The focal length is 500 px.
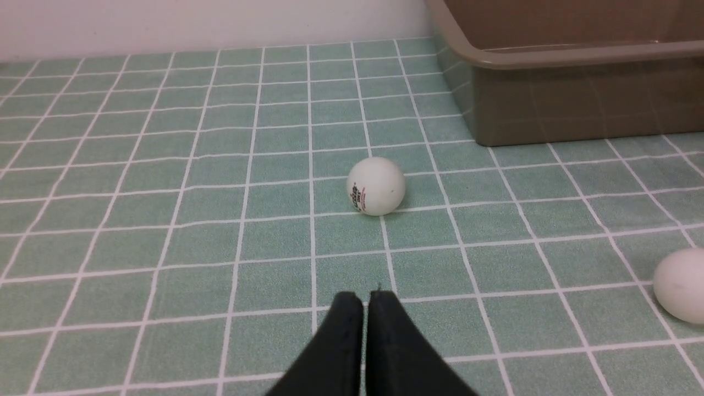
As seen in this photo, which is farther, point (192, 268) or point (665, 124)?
point (665, 124)

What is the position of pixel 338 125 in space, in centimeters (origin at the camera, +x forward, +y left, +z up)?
(42.6, 1.3, 6.7)

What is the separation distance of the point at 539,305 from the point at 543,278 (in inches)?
0.85

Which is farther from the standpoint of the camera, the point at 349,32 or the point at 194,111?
the point at 349,32

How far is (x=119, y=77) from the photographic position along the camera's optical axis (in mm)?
486

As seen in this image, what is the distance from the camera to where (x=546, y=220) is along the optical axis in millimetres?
337

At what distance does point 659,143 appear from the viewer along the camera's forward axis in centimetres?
40.7

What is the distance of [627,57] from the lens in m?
0.319

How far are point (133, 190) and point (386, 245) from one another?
0.186 meters

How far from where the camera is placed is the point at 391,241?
321 mm

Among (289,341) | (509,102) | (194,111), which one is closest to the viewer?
(289,341)

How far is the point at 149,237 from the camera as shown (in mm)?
322

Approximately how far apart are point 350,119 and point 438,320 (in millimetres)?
216

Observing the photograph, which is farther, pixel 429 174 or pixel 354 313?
pixel 429 174

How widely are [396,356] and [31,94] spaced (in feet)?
1.638

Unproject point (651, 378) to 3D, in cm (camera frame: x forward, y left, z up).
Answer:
(25.1, -15.0, -8.8)

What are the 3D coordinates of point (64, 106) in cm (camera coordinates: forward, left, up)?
(44.5, 25.8, 8.7)

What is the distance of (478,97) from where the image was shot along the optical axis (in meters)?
0.358

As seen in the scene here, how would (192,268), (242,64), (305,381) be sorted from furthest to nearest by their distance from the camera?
(242,64)
(192,268)
(305,381)

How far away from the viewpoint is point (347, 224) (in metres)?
0.334

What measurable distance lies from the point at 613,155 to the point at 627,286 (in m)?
0.138

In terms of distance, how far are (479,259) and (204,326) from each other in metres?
0.168

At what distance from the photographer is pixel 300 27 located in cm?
53.5
